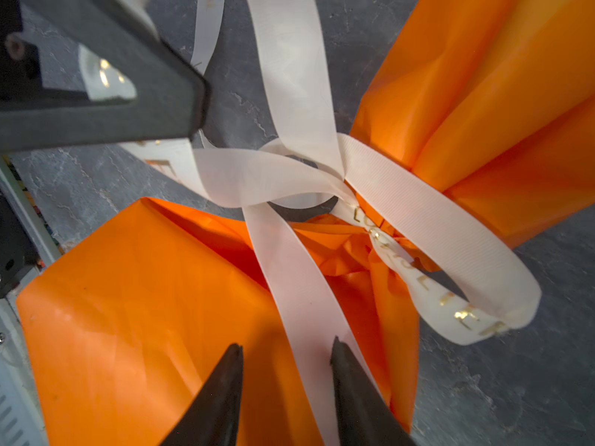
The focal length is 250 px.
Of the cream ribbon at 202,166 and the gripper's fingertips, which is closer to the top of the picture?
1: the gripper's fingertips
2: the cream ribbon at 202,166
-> 2: the cream ribbon at 202,166
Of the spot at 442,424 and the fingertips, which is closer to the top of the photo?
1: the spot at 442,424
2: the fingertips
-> 2: the fingertips
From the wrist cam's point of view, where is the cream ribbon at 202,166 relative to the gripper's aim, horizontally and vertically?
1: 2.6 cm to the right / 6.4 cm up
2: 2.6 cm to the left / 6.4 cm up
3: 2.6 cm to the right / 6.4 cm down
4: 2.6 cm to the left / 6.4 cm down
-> 2: 2.6 cm to the left / 6.4 cm up
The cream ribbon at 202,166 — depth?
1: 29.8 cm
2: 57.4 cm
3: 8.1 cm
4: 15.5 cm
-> 3: 8.1 cm
